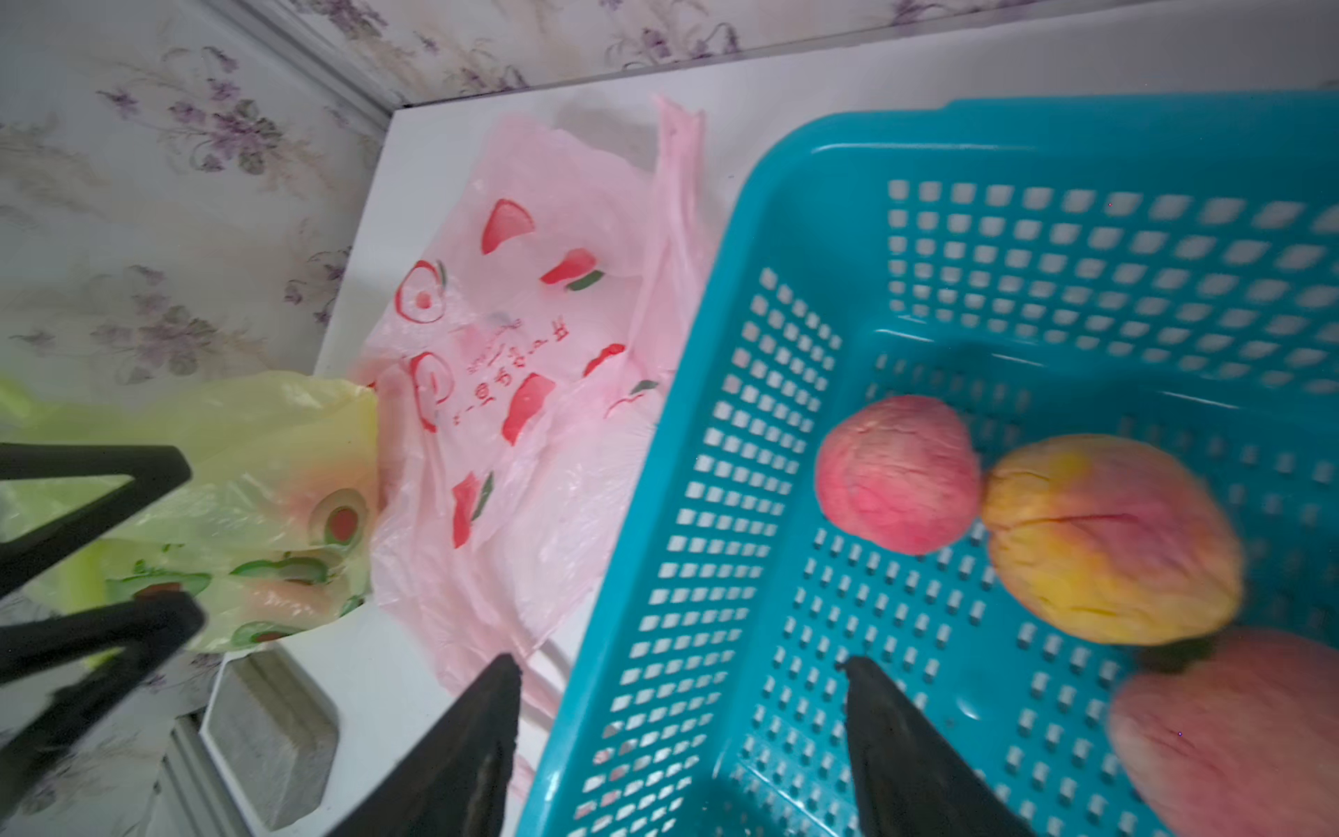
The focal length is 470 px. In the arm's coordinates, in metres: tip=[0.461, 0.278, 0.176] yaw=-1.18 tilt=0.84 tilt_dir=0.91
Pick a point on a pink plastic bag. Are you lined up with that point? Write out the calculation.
Pink plastic bag: at (523, 350)
Spot straight below the gripper: (834, 598)
Gap right in the picture ≈ -0.225 m
Gap up in the picture ≈ 0.161 m
Picture right, in the arm's axes = (cos(yaw), sin(yaw)) = (cos(-1.18), sin(-1.18)) = (0.381, -0.925)
Picture up, in the arm's axes = (-sin(yaw), cos(yaw)) = (0.925, 0.381)
Move = gap right × picture right + gap up × picture up = -0.225 × (0.381, -0.925) + 0.161 × (0.925, 0.381) = (0.063, 0.269) m
Goal = tip + move = (0.461, 0.278) + (0.063, 0.269) = (0.524, 0.547) m
Length of the move = √(0.063² + 0.269²) = 0.276 m
Lined up (within 0.02 m)? 0.276 ≥ 0.02, so no
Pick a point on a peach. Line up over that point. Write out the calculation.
Peach: at (1113, 542)
Spot straight below the gripper: (834, 598)
Gap right in the picture ≈ 0.096 m
Gap up in the picture ≈ 0.026 m
Picture right, in the arm's axes = (cos(yaw), sin(yaw)) = (cos(-1.18), sin(-1.18)) = (0.381, -0.925)
Picture up, in the arm's axes = (-sin(yaw), cos(yaw)) = (0.925, 0.381)
Move = gap right × picture right + gap up × picture up = 0.096 × (0.381, -0.925) + 0.026 × (0.925, 0.381) = (0.061, -0.079) m
Goal = tip + move = (0.461, 0.278) + (0.061, -0.079) = (0.522, 0.199) m
Length of the move = √(0.061² + (-0.079)²) = 0.100 m
Lined up before the move (within 0.02 m)? 0.100 ≥ 0.02, so no
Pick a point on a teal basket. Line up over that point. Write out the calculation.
Teal basket: at (1067, 266)
Spot straight below the gripper: (834, 598)
Gap right in the picture ≈ 0.098 m
Gap up in the picture ≈ 0.115 m
Picture right, in the arm's axes = (cos(yaw), sin(yaw)) = (cos(-1.18), sin(-1.18)) = (0.381, -0.925)
Picture up, in the arm's axes = (-sin(yaw), cos(yaw)) = (0.925, 0.381)
Move = gap right × picture right + gap up × picture up = 0.098 × (0.381, -0.925) + 0.115 × (0.925, 0.381) = (0.144, -0.047) m
Goal = tip + move = (0.461, 0.278) + (0.144, -0.047) = (0.605, 0.231) m
Length of the move = √(0.144² + (-0.047)²) = 0.151 m
Lined up before the move (within 0.02 m)? 0.151 ≥ 0.02, so no
